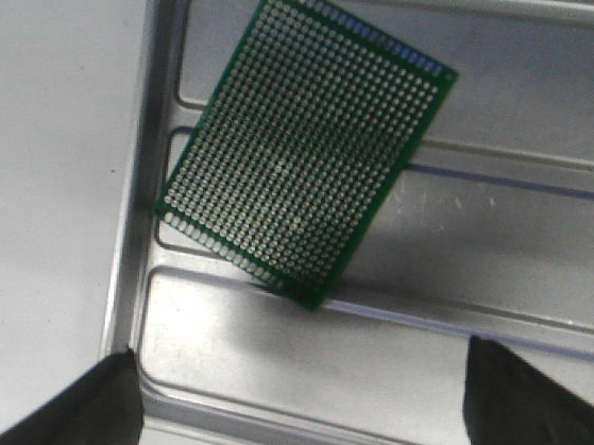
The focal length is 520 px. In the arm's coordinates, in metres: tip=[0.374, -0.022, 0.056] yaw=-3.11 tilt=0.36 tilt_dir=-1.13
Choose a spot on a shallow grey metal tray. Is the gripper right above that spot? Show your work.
Shallow grey metal tray: pixel (502, 238)
Spot straight below the gripper: (326, 341)
Gap right in the picture ≈ 0.051 m
Gap up in the picture ≈ 0.030 m
Picture right, in the arm's axes = (cos(yaw), sin(yaw)) = (cos(-3.11), sin(-3.11)) = (-1.000, -0.032)
Picture up, in the arm's axes = (-sin(yaw), cos(yaw)) = (0.032, -1.000)
Move = gap right × picture right + gap up × picture up = 0.051 × (-1.000, -0.032) + 0.030 × (0.032, -1.000) = (-0.050, -0.032) m
Target = tip + move = (0.374, -0.022) + (-0.050, -0.032) = (0.324, -0.054) m
Length of the move = √((-0.050)² + (-0.032)²) = 0.059 m
Lined up (within 0.02 m)? 0.059 ≥ 0.02, so no
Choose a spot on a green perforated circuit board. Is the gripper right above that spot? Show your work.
Green perforated circuit board: pixel (322, 106)
Spot straight below the gripper: (326, 341)
Gap right in the picture ≈ 0.000 m
Gap up in the picture ≈ 0.071 m
Picture right, in the arm's axes = (cos(yaw), sin(yaw)) = (cos(-3.11), sin(-3.11)) = (-1.000, -0.032)
Picture up, in the arm's axes = (-sin(yaw), cos(yaw)) = (0.032, -1.000)
Move = gap right × picture right + gap up × picture up = 0.000 × (-1.000, -0.032) + 0.071 × (0.032, -1.000) = (0.002, -0.071) m
Target = tip + move = (0.374, -0.022) + (0.002, -0.071) = (0.376, -0.093) m
Length of the move = √(0.002² + (-0.071)²) = 0.071 m
Lined up (within 0.02 m)? 0.071 ≥ 0.02, so no
